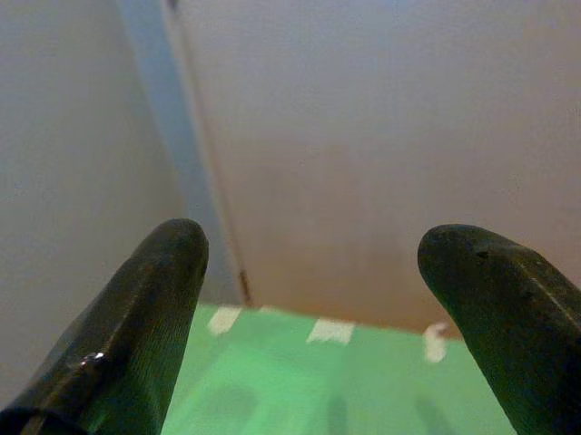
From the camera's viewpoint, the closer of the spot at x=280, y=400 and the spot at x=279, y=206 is the spot at x=280, y=400.
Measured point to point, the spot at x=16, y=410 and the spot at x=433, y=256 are 8.9 centimeters apart.
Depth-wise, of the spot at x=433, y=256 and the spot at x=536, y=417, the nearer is the spot at x=536, y=417.
